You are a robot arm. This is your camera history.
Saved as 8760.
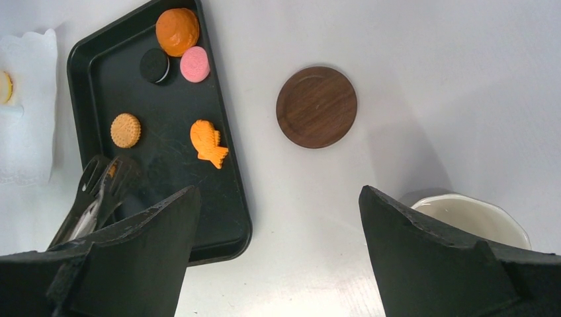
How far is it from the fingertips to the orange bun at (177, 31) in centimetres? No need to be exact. 30 centimetres.
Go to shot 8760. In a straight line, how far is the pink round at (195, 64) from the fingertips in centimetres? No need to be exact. 27 centimetres.
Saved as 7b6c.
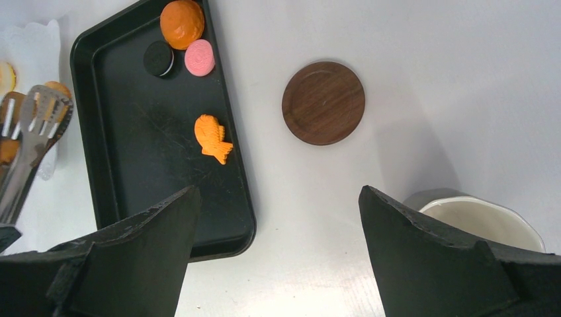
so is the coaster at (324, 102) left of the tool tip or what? No.
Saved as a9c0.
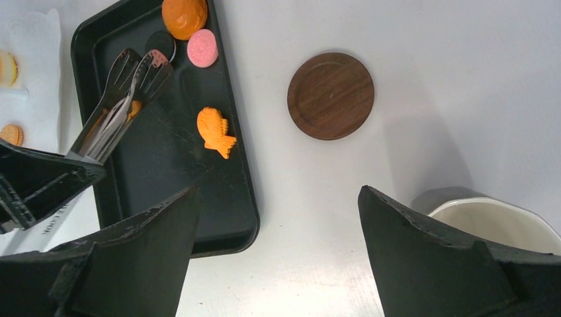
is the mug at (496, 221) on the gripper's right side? Yes.
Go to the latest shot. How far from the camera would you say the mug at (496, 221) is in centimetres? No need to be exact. 24 centimetres.
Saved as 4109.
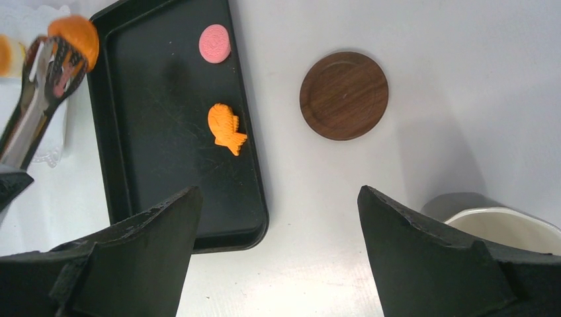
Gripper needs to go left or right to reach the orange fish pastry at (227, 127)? Left.
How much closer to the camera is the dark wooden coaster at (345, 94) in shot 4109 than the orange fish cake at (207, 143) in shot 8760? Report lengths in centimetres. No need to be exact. 6 centimetres.
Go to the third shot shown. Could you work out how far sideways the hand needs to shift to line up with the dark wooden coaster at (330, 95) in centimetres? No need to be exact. 5 centimetres right.
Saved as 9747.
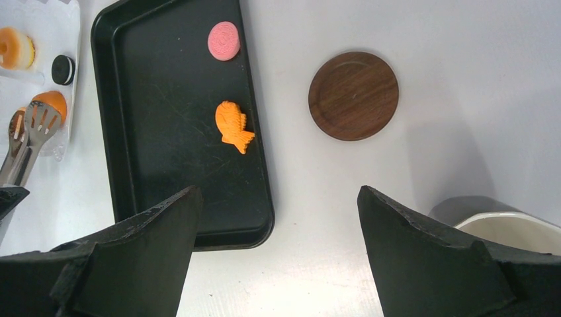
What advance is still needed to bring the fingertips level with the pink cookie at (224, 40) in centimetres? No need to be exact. 24 centimetres.
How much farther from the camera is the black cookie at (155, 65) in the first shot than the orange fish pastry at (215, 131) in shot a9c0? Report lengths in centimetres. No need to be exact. 5 centimetres.
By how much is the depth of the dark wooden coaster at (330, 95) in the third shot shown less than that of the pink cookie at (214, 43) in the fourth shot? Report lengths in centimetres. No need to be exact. 5 centimetres.
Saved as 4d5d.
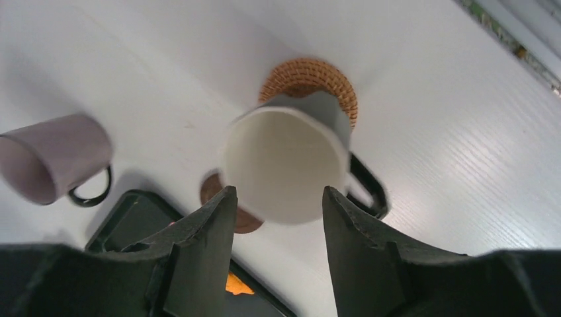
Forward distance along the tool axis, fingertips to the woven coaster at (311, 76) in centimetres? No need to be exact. 14 centimetres.
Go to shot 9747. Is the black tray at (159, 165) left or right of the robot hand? Left.
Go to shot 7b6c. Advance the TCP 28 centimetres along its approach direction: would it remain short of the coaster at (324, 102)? No.
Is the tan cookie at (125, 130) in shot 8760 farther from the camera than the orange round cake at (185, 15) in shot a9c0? Yes.
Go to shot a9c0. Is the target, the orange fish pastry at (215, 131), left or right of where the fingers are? Left.
